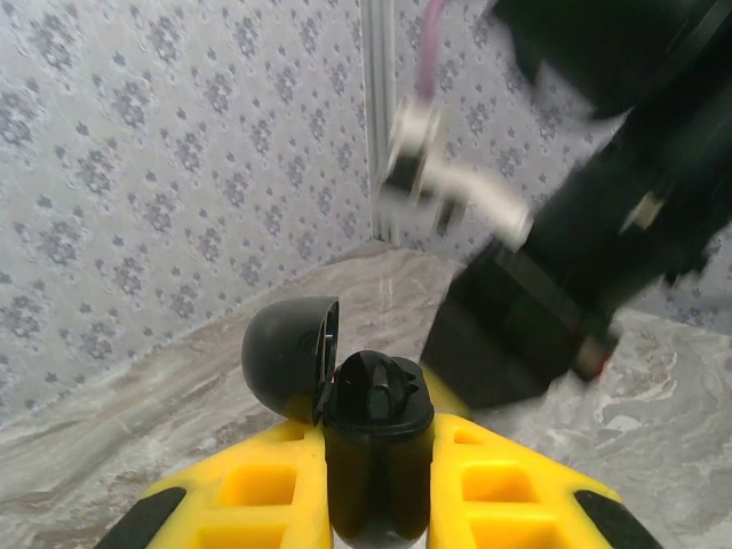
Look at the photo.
Given the point at (340, 444) and the point at (109, 93), return the one closer to the camera.
Options: the point at (340, 444) | the point at (109, 93)
Answer: the point at (340, 444)
I'm wondering how far the point at (29, 305) is from the point at (446, 312).
Options: 22.6 centimetres | 49.3 centimetres
Answer: 49.3 centimetres
Which one is closer to the lens, the point at (192, 247) or the point at (649, 526), in this image?
Options: the point at (192, 247) | the point at (649, 526)
Answer: the point at (649, 526)
How far does the point at (649, 526) sit from the point at (263, 119)?
Options: 64.0 centimetres | 95.4 centimetres
Answer: 64.0 centimetres
I need to know which of the point at (446, 312) and the point at (29, 305) is farther from the camera.
Options: the point at (446, 312) | the point at (29, 305)
Answer: the point at (29, 305)
Estimate depth: the point at (263, 119).
Options: 98.4 centimetres | 65.2 centimetres
Answer: 65.2 centimetres
Checking: how far is the point at (192, 247) from the point at (340, 444)?
Options: 41.7 centimetres | 29.2 centimetres | 59.5 centimetres | 85.0 centimetres
Answer: 59.5 centimetres
